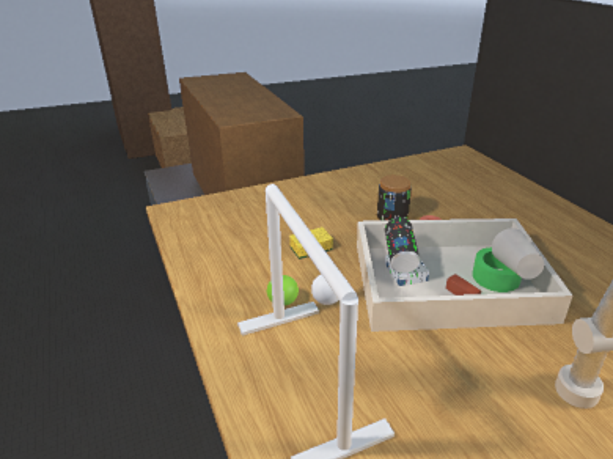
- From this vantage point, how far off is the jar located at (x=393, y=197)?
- 1253 mm
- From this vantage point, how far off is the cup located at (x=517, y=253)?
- 964 mm
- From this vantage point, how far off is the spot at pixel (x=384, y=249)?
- 1201 mm
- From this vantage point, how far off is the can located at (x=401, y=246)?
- 1041 mm
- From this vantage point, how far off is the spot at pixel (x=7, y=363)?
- 2073 mm
